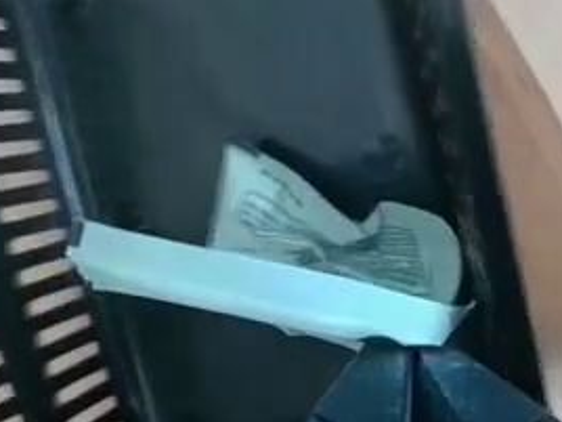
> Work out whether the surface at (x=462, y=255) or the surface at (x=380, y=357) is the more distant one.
surface at (x=462, y=255)
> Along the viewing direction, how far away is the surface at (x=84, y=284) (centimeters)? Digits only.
16.5
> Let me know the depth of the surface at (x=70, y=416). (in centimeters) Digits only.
15.4
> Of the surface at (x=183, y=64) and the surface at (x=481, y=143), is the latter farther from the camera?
no
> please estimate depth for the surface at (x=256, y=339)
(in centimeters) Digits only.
15.9
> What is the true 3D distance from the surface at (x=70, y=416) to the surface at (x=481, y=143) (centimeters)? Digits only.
10.7
